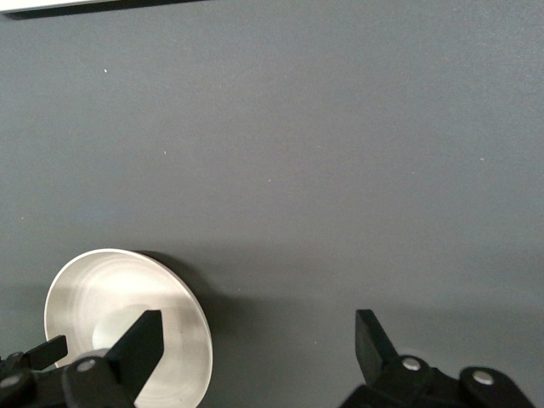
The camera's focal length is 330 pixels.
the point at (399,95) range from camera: 27 cm
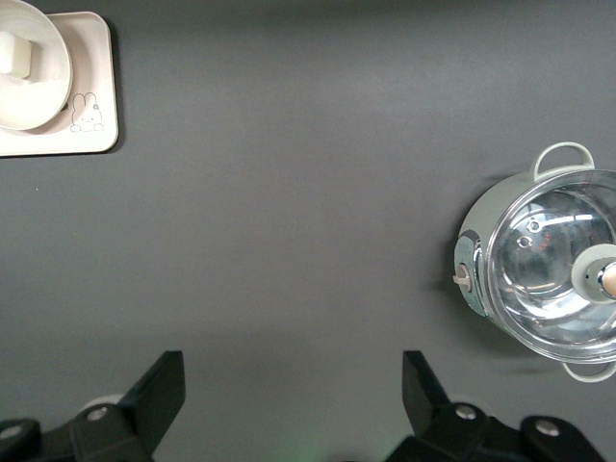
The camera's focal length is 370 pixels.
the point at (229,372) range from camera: 65 cm
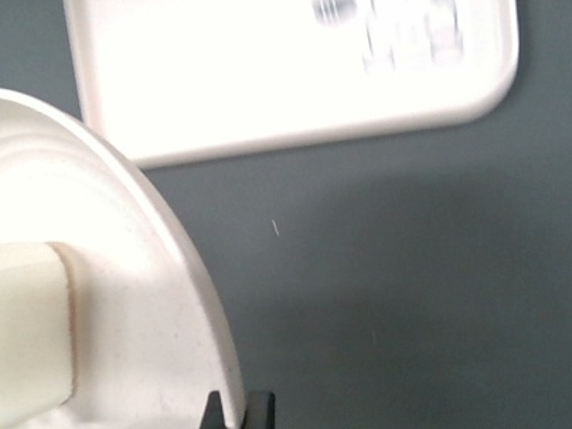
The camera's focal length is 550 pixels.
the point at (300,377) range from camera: 40 cm
